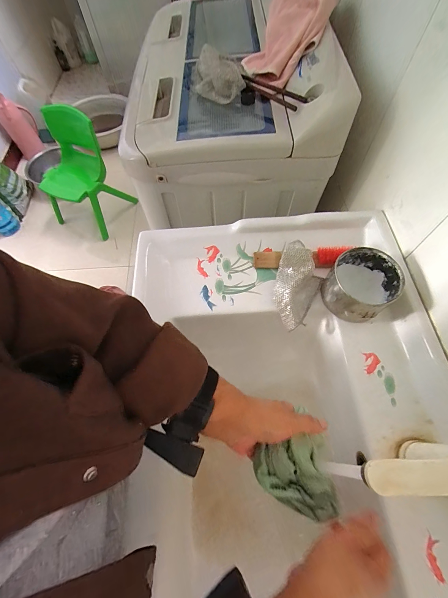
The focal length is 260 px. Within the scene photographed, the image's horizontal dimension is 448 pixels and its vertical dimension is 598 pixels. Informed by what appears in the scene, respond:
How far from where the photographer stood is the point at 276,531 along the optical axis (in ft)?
1.348

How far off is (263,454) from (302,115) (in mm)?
556

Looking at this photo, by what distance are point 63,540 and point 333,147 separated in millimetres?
621

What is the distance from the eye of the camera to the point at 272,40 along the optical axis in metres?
0.565

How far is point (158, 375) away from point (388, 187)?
1.699ft

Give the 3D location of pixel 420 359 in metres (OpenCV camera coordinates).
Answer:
(0.298, 0.091, 0.400)

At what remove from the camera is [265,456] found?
32.5 cm

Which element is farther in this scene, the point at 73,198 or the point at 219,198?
the point at 73,198

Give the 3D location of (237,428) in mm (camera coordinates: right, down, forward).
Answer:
(15, 143, 291)

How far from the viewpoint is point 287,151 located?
0.485 meters

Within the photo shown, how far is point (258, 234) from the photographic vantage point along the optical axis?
0.510 meters

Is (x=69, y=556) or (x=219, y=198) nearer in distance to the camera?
(x=69, y=556)

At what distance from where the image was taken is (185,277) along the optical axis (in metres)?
0.494

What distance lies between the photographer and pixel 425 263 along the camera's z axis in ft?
1.313

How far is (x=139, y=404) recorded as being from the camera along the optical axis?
0.245 meters

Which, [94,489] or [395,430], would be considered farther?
[395,430]

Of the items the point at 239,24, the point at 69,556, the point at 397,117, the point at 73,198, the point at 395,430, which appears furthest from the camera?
the point at 73,198

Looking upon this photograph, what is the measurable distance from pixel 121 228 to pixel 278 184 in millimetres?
1486

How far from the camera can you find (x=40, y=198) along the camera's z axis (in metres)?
1.802

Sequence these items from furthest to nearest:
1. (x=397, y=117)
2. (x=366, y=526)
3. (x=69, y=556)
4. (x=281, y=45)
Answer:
(x=281, y=45) → (x=397, y=117) → (x=366, y=526) → (x=69, y=556)

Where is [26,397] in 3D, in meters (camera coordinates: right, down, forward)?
(-0.119, 0.059, 0.159)

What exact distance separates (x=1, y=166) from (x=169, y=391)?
2.080 m

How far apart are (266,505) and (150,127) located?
742mm
